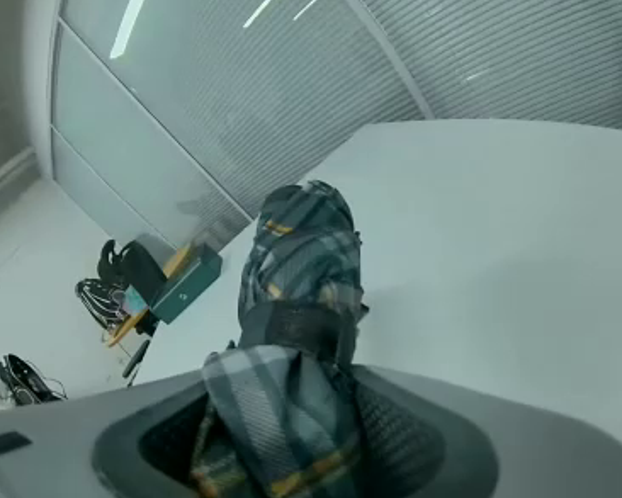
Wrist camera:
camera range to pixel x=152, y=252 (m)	2.23
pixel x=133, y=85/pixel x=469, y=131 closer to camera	pixel x=469, y=131
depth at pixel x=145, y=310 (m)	1.26
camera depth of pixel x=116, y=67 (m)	0.92
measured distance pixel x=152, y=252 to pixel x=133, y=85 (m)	1.64
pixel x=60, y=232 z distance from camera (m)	2.02
